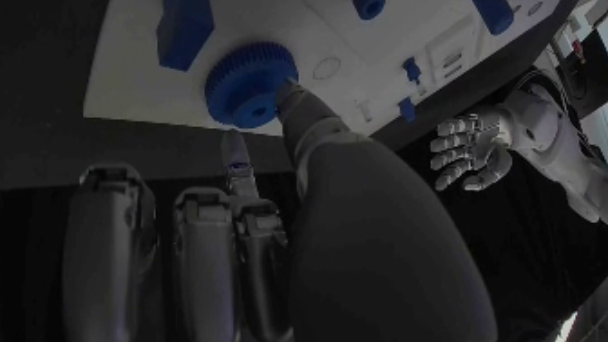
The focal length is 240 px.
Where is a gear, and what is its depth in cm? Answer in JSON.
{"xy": [250, 84], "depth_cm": 13.4}
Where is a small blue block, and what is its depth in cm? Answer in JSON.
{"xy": [183, 20], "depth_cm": 6.9}
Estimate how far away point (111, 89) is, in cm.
10.6
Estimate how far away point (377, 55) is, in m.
0.17
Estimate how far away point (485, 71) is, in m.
0.35
